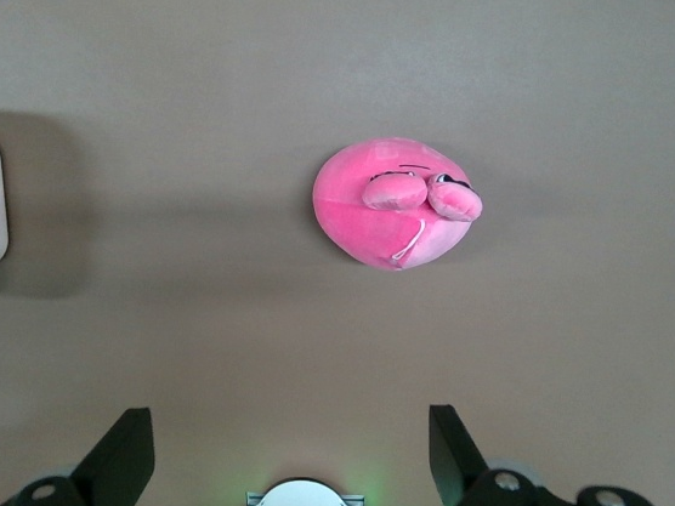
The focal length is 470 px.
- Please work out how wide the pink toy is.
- Roughly 167 millimeters
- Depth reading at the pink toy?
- Roughly 430 millimeters
